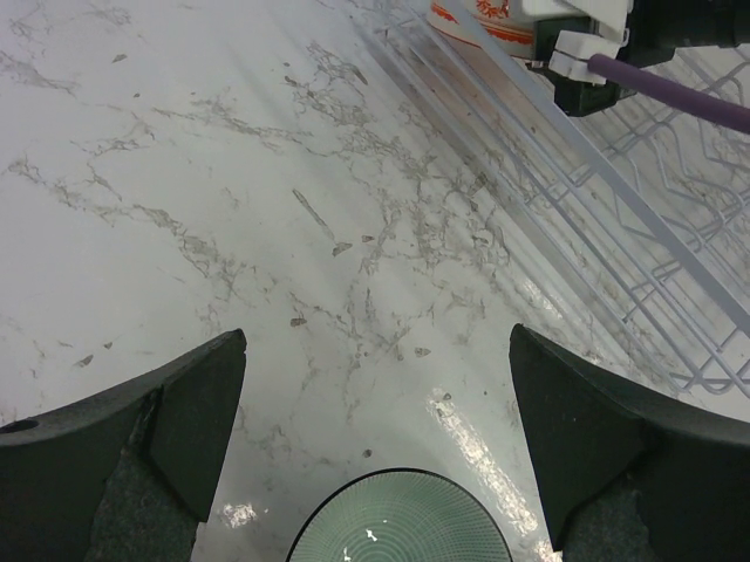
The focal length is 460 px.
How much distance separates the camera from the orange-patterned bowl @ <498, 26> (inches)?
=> Approximately 11.7 in
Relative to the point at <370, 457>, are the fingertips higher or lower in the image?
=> Higher
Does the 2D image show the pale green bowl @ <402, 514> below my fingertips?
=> Yes
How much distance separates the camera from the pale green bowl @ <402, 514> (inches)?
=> Approximately 10.0 in
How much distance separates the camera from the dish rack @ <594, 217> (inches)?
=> Approximately 14.9 in
